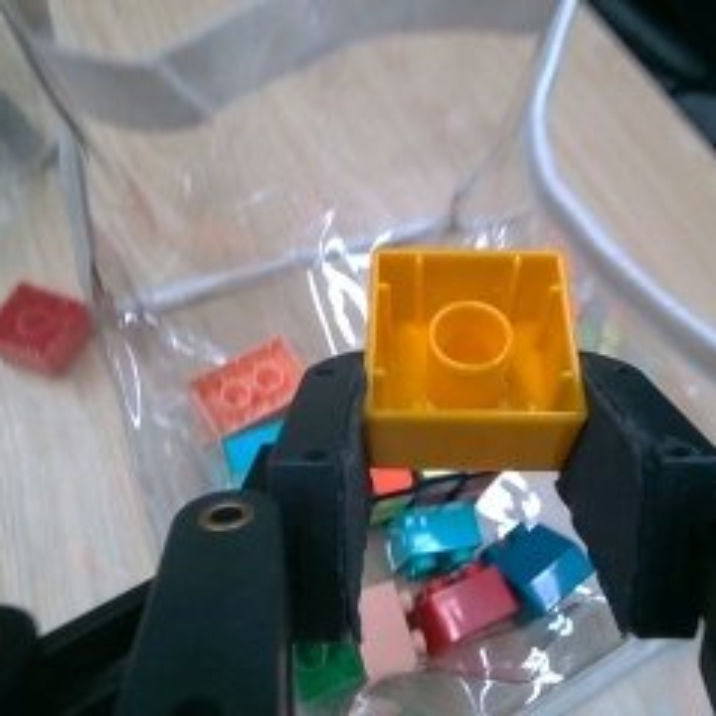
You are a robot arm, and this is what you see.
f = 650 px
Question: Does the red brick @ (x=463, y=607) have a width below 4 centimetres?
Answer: yes

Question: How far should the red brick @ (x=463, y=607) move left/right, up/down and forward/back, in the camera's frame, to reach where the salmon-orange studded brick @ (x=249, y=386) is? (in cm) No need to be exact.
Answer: 9 to the left, 8 up and 4 forward

